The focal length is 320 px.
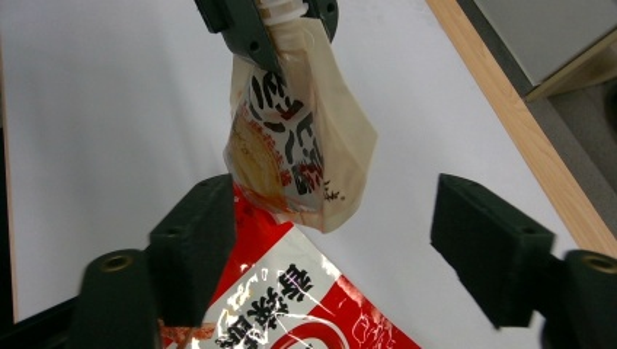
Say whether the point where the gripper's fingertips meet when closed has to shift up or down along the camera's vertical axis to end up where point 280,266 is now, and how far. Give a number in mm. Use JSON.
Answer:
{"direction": "down", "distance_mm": 67}

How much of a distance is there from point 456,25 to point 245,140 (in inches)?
18.46

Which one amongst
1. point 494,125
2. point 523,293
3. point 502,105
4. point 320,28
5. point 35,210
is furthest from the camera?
point 502,105

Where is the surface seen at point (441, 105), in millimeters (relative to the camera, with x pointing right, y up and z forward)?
(161, 83, 380)

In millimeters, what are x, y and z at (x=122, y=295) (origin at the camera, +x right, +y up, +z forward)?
(-31, -21, 53)

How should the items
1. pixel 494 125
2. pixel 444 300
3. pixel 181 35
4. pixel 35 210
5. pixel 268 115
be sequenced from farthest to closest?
pixel 494 125
pixel 181 35
pixel 444 300
pixel 35 210
pixel 268 115

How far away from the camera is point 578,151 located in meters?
1.289

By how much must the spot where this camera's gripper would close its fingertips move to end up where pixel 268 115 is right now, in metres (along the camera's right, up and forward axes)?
(-0.024, 0.030, 0.012)

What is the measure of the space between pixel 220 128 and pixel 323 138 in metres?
0.218

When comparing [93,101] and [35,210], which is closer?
[35,210]

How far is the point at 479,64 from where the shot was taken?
45.5 cm

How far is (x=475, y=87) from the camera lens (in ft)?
1.329

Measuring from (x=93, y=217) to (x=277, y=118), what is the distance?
0.682 feet

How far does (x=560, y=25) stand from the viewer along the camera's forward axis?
115.6 centimetres

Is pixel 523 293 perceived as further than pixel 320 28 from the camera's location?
No

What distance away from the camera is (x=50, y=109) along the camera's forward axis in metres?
0.273

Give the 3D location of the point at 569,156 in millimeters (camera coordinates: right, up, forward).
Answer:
(1059, 72, 1269)

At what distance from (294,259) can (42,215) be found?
0.643 feet

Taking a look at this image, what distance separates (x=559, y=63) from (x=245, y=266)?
57.84 inches

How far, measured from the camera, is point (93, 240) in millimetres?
240

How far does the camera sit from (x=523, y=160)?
1.222 feet

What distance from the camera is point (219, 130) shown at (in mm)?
301

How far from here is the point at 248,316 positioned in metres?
0.234

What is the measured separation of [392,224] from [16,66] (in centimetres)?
37.2

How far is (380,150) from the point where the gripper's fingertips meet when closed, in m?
0.233

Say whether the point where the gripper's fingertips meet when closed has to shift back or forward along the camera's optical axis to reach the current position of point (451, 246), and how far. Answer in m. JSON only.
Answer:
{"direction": "back", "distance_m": 0.021}

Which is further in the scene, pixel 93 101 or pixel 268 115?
pixel 93 101
